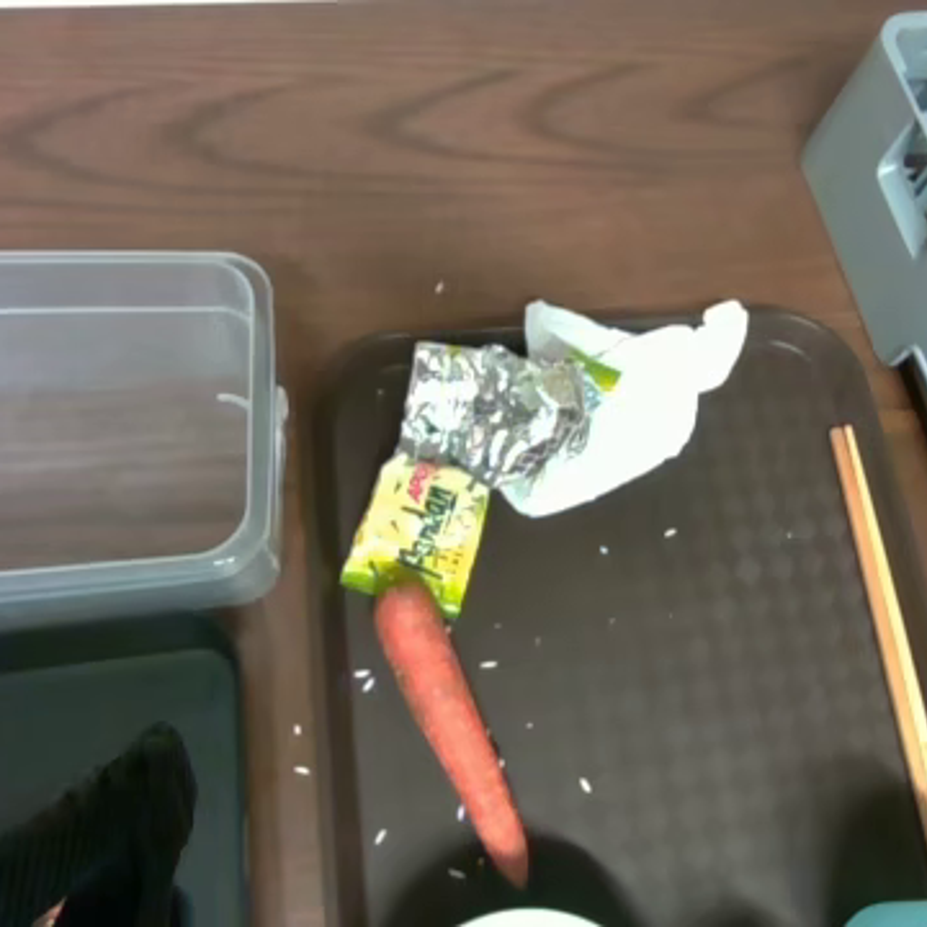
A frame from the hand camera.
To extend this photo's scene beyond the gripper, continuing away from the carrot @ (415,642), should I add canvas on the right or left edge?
right
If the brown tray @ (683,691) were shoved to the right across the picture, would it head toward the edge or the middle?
the edge
